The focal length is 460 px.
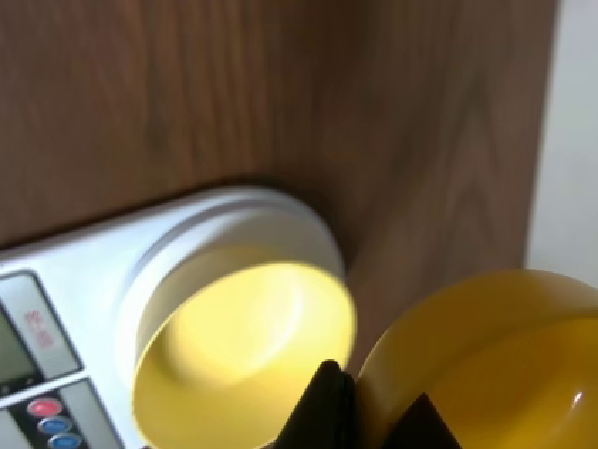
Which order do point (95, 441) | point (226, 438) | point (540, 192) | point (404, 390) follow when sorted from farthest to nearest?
1. point (540, 192)
2. point (95, 441)
3. point (226, 438)
4. point (404, 390)

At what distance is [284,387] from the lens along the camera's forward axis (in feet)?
0.935

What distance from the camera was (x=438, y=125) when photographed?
1.130 ft

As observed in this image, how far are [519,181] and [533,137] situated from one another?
44mm

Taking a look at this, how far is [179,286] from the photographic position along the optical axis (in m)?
0.224

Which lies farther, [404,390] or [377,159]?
[377,159]

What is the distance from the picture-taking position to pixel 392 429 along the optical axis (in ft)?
0.215

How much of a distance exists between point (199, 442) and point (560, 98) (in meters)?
0.401

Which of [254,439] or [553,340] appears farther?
[254,439]

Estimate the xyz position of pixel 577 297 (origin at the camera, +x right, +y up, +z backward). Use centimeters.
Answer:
(5.0, -1.3, -7.6)

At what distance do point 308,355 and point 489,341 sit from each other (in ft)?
0.727

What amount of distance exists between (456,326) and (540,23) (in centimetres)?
37.1

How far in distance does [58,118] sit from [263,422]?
19.2cm

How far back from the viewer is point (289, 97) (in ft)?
0.909

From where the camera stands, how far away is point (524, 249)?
1.602 feet

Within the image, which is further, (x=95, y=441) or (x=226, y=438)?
(x=95, y=441)

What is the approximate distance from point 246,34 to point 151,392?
0.191m

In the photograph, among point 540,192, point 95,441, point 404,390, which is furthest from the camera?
point 540,192

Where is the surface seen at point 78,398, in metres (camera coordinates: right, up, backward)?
(-0.120, -0.096, -0.271)

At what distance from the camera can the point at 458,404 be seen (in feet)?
0.327

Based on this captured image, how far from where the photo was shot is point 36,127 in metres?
0.225

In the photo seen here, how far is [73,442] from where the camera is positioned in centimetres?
28.3

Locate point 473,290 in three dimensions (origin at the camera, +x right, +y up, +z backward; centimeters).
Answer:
(3.4, -1.3, -8.6)
